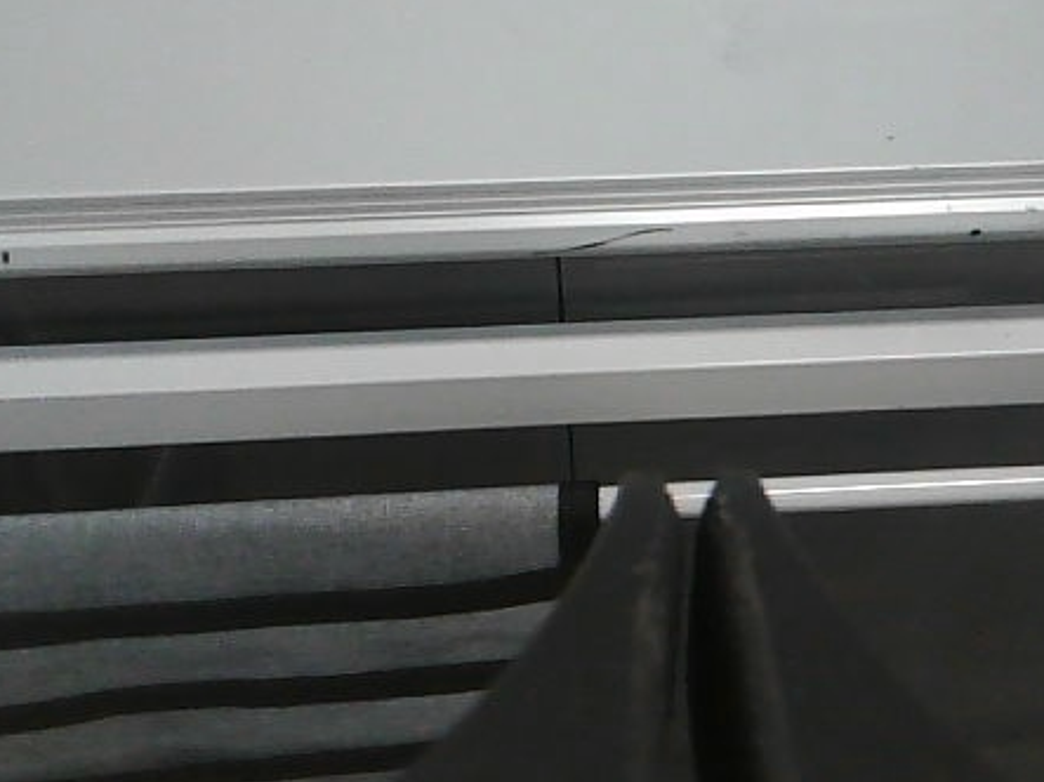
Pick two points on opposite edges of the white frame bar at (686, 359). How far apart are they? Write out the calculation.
Physical size ≈ 2.6 cm
Edges: (685, 320), (690, 419)
Size in the image = √((690 − 685)² + (419 − 320)²) = 99 px
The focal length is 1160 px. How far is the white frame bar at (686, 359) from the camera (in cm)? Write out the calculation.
Distance from the camera = focal length × physical size / size in the image = 1160 × 2.6 / 99 = 30.5 cm
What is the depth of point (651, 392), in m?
0.305
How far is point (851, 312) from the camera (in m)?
0.313
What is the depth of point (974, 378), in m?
0.310
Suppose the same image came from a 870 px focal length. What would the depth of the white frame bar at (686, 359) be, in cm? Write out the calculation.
Distance from the camera = focal length × physical size / size in the image = 870 × 2.6 / 99 = 22.8 cm
